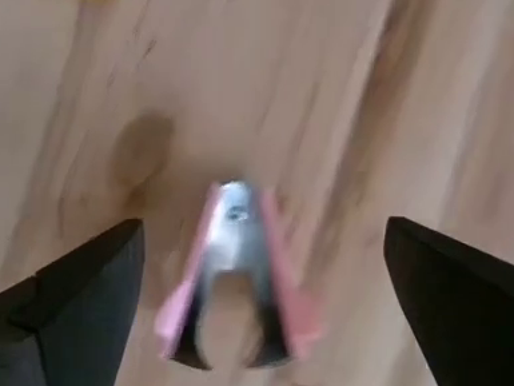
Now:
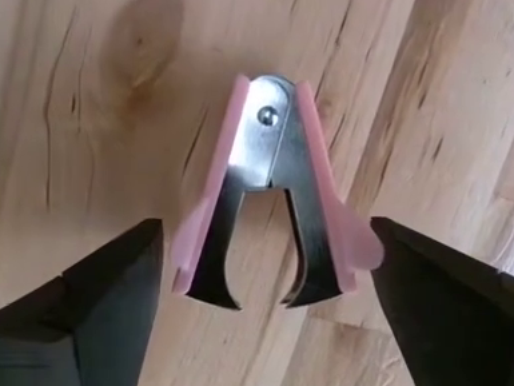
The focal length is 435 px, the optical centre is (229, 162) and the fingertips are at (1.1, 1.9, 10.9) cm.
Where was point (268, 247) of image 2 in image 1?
[234, 322]
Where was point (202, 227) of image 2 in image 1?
[182, 304]
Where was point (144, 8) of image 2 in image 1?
[143, 127]
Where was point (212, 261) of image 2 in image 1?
[189, 330]
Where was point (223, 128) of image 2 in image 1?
[200, 223]
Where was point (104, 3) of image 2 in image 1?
[113, 122]
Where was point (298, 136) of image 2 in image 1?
[258, 230]
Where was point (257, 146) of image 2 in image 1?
[226, 236]
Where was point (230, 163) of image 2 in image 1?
[205, 250]
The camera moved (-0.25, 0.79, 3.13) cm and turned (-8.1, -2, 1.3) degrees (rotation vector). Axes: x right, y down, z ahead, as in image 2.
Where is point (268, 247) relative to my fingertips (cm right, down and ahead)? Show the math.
Same point in image 1: (234, 322)
Lens distortion: small
Corrected for the turn = (234, 322) rotated by (8.1, 2, -1.3) degrees = (252, 255)
Parallax in x = 252 - 268 = -16 px
Pixels from centre = 252 - 229 = 23 px
Depth = (focal length × move right - pixels from centre × move ahead) / parallax = (435 × (-0.25) - 23 × 3.13) / (-16) = (-108.75 - 71.99) / (-16) = -180.74 / (-16) = 11.3 cm
Right of the camera = (x - centre x) × depth / focal length = (268 - 229) × 11.3 / 435 = 1.0 cm
Down from the camera = (y - centre y) × depth / focal length = (247 - 162) × 11.3 / 435 = 2.2 cm
From the fingertips = (right, down, depth) - fingertips = (1.0, 2.2, 11.3) - (1.1, 1.9, 10.9) = (-0.1, 0.3, 0.4) cm
Would the fingertips close on that exact spot? yes
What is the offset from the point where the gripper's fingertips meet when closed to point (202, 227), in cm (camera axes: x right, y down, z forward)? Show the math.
Same point in image 1: (182, 304)
Lens distortion: small, but the shift is too small to rely on once the turn is undone
Depth by eye ≈ 9.9 cm
Right of the camera = (x - centre x) × depth / focal length = (202 - 229) × 9.9 / 435 = -0.6 cm
Down from the camera = (y - centre y) × depth / focal length = (227 - 162) × 9.9 / 435 = 1.5 cm
From the fingertips = (right, down, depth) - fingertips = (-0.6, 1.5, 9.9) - (1.1, 1.9, 10.9) = (-1.7, -0.4, -1.0) cm
Would the fingertips close on that exact spot? yes
